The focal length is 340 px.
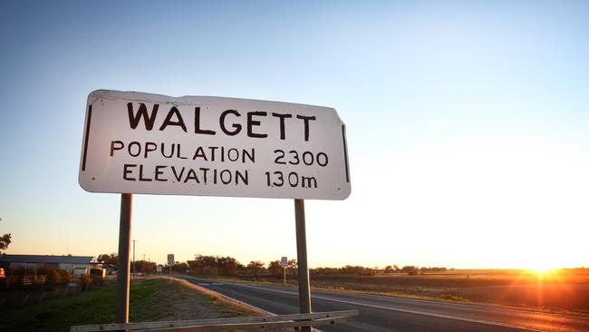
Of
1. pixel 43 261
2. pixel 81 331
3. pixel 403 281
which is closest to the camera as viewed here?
pixel 81 331

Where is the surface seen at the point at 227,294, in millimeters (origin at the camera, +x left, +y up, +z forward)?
(4754, -9151, 24406)

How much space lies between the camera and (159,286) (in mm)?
33188

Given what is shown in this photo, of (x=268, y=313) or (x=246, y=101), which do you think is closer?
(x=246, y=101)

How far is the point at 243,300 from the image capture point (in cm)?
1900

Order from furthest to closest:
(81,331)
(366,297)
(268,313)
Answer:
(366,297) > (268,313) > (81,331)

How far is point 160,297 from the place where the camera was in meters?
21.4

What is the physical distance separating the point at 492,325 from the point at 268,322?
36.5 feet

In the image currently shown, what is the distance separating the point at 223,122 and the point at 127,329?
1.34m

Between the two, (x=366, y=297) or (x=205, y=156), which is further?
(x=366, y=297)

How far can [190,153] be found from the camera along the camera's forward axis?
7.36 feet

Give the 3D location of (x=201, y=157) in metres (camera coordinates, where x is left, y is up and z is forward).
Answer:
(0.61, 0.06, 2.25)

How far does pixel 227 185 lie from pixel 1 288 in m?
49.8

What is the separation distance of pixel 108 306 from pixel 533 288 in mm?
41260

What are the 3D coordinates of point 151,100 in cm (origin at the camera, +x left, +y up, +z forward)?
(95, 44, 227)

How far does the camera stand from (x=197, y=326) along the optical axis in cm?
196

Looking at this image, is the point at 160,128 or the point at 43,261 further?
the point at 43,261

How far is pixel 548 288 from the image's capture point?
35344mm

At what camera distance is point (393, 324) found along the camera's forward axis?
10820mm

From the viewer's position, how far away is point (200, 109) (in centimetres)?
234

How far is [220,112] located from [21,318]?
21.5 metres

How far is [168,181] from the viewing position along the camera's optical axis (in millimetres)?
2186

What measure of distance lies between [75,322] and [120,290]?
53.7ft
